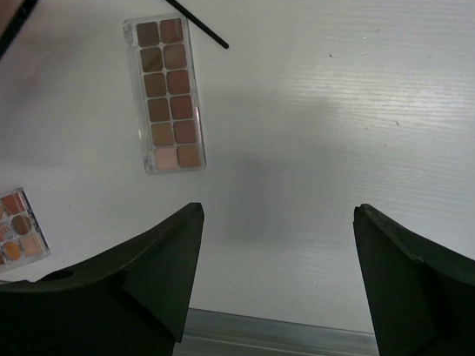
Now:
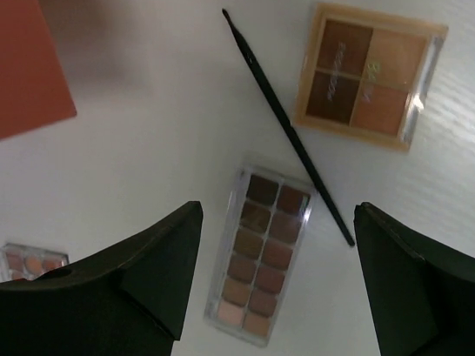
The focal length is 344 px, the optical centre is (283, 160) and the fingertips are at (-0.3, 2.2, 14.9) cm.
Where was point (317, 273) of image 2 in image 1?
[212, 81]
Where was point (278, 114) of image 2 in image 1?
out of view
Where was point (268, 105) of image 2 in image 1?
out of view
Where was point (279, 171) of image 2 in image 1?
[154, 14]
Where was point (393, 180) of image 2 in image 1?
out of view
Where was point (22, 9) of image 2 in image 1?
out of view
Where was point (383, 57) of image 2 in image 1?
out of view
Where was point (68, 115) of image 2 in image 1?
out of view
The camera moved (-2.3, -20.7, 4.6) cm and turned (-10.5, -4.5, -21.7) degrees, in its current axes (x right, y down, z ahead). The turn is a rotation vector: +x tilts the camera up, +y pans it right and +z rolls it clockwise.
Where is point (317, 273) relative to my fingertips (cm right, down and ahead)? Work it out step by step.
Same point in image 1: (212, 81)
Lens distortion: small
With the camera's turn undone = (212, 81) rotated by (10.5, 4.5, 21.7) degrees = (284, -4)
Parallax in y = -4 - 273 = -277 px
Pixels from centre = -4 - 160 = -164 px
Depth = (focal length · move down - pixels from centre · move ahead) / parallax = (344 · (-20.7) - (-164) · 4.6) / (-277) = (-7120.8 - (-754.4)) / (-277) = -6366.4 / (-277) = 23.0 cm
Right of the camera = (x - centre x) · depth / focal length = (317 - 283) · 23.0 / 344 = 2.3 cm
Down from the camera = (y - centre y) · depth / focal length = (273 - 160) · 23.0 / 344 = 7.6 cm
Offset = (right, down, depth) - fingertips = (2.3, 7.6, 23.0) - (-0.3, 2.2, 14.9) = (2.6, 5.4, 8.1) cm
Between the fingers? no
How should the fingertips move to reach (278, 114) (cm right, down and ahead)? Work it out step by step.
Same point in image 1: out of view, so can't triangulate
Depth by eye ≈ 20.7 cm
Right of the camera = (x - centre x) · depth / focal length = (278 - 283) · 20.7 / 344 = -0.3 cm
Down from the camera = (y - centre y) · depth / focal length = (114 - 160) · 20.7 / 344 = -2.8 cm
Offset = (right, down, depth) - fingertips = (-0.3, -2.8, 20.7) - (-0.3, 2.2, 14.9) = (0.0, -5.0, 5.8) cm
Between the fingers? no
